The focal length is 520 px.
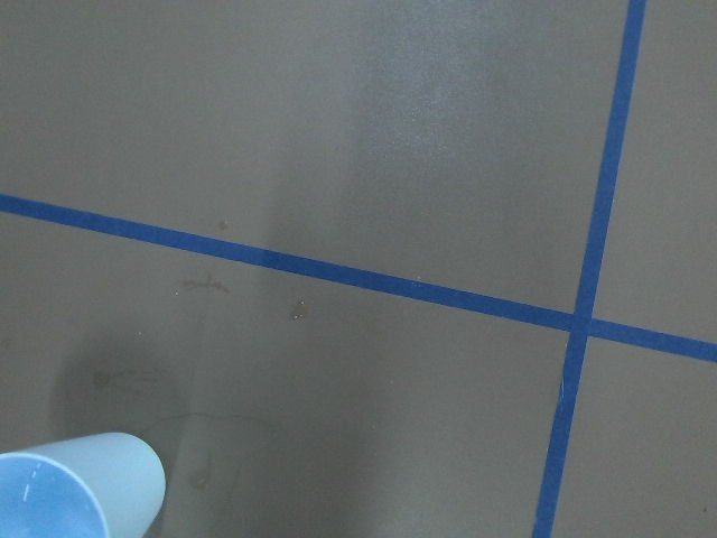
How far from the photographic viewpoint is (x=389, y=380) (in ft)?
0.939

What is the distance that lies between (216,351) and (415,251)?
12.5 centimetres

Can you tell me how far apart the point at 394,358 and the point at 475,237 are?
0.082 m

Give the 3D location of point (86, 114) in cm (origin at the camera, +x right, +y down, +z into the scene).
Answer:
(-15.9, -8.9, 30.1)

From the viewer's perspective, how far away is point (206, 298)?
29.2cm

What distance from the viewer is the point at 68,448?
0.227 metres

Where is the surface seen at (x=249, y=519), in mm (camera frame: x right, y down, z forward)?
(-60, 138, 282)

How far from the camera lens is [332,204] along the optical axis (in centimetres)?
29.4

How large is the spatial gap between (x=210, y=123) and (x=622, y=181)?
0.779 ft

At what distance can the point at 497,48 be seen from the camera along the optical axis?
29.9cm

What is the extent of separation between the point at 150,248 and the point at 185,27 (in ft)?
0.432

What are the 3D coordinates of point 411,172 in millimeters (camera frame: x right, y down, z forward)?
(30, -54, 295)

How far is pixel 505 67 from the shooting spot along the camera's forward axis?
0.298m

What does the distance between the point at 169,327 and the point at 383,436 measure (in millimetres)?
134

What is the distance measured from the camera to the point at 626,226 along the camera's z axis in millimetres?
289

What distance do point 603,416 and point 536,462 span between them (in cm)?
4.5

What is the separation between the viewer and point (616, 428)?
28.2 cm

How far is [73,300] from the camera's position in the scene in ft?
0.963
